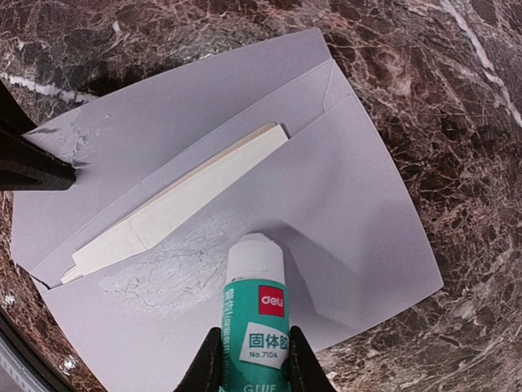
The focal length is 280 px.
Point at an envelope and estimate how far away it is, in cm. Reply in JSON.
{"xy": [329, 196], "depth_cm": 10.6}
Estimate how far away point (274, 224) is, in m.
0.111
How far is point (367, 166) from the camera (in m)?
0.102
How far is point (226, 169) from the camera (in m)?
0.110
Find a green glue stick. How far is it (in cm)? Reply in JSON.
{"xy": [256, 326], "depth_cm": 7.7}
